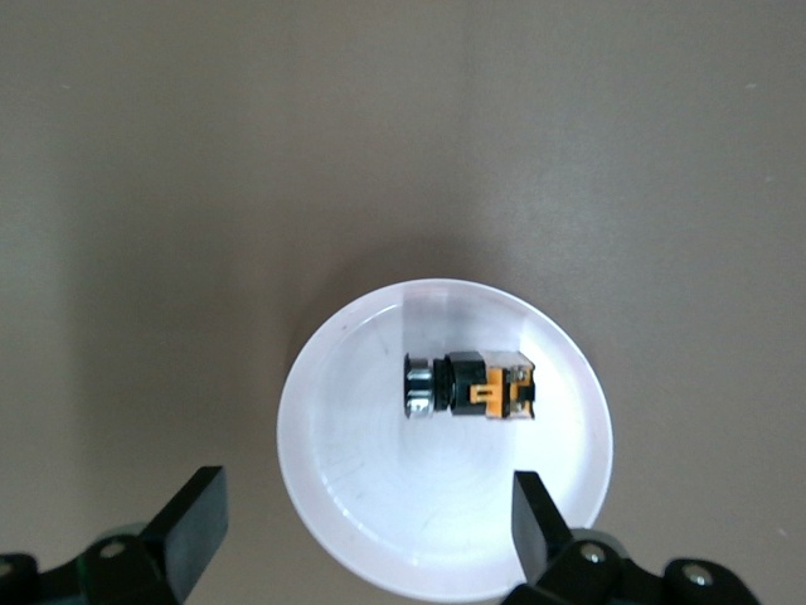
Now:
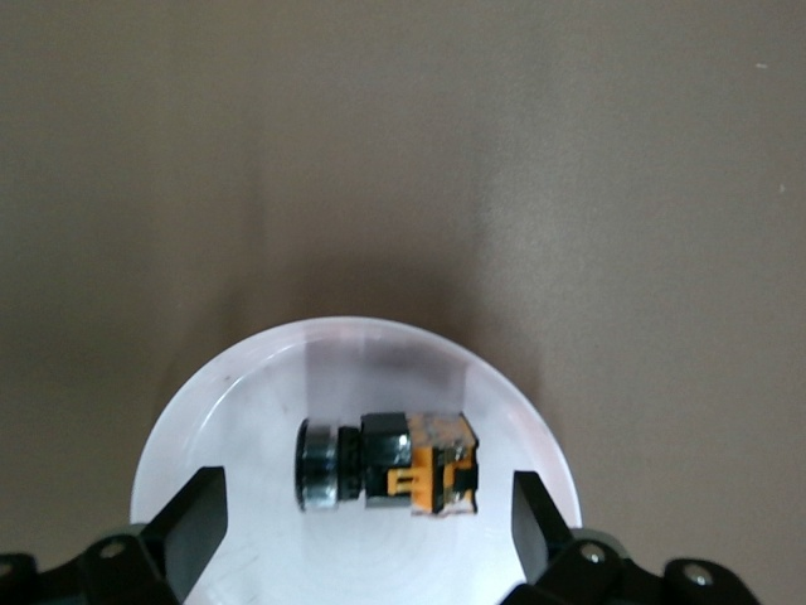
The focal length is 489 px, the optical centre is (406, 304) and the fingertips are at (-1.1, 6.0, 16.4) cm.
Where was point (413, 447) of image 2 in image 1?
[488, 369]
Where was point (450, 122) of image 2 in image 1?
[511, 134]
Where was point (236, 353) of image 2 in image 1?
[352, 308]
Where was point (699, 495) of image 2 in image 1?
[706, 418]
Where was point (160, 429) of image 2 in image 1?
[298, 365]
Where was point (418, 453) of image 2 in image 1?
[492, 373]
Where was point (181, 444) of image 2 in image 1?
[311, 377]
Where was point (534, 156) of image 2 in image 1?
[575, 159]
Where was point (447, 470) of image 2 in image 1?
[513, 387]
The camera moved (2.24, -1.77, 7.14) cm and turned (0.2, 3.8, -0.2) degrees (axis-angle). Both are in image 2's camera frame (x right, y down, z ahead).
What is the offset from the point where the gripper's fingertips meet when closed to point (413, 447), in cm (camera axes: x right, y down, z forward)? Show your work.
In image 1: (488, 369)
Lens distortion: small
Corrected for the turn = (488, 369) rotated by (-0.2, -3.8, 0.2) degrees = (455, 370)
Shift in y = 370 - 447 = -77 px
Pixels from centre = 370 - 304 = 66 px
Depth = (focal length · move down - pixels from centre · move ahead) / shift = (489 · (-1.77) - 66 · 7.14) / (-77) = (-865.53 - 471.24) / (-77) = -1336.77 / (-77) = 17.4 cm
Right of the camera = (x - centre x) · depth / focal length = (413 - 406) · 17.4 / 489 = 0.2 cm
Down from the camera = (y - centre y) · depth / focal length = (447 - 304) · 17.4 / 489 = 5.1 cm
Offset = (right, down, depth) - fingertips = (0.2, 5.1, 17.4) - (-1.1, 6.0, 16.4) = (1.3, -0.9, 1.0) cm
Would closing now pinch that exact spot? maybe
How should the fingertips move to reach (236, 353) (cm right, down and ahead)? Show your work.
In image 1: (352, 308)
Lens distortion: small
Corrected for the turn = (352, 308) rotated by (-0.2, -3.8, 0.2) degrees = (319, 310)
Shift in x = 319 - 236 = 83 px
Pixels from centre = 319 - 406 = -87 px
Depth = (focal length · move right - pixels from centre · move ahead) / shift = (489 · 2.24 - (-87) · 7.14) / 83 = (1095.36 - (-621.18)) / 83 = 1716.54 / 83 = 20.7 cm
Right of the camera = (x - centre x) · depth / focal length = (236 - 406) · 20.7 / 489 = -7.2 cm
Down from the camera = (y - centre y) · depth / focal length = (353 - 304) · 20.7 / 489 = 2.1 cm
Offset = (right, down, depth) - fingertips = (-7.2, 2.1, 20.7) - (-1.1, 6.0, 16.4) = (-6.1, -3.9, 4.3) cm
Would closing now pinch that exact spot? no
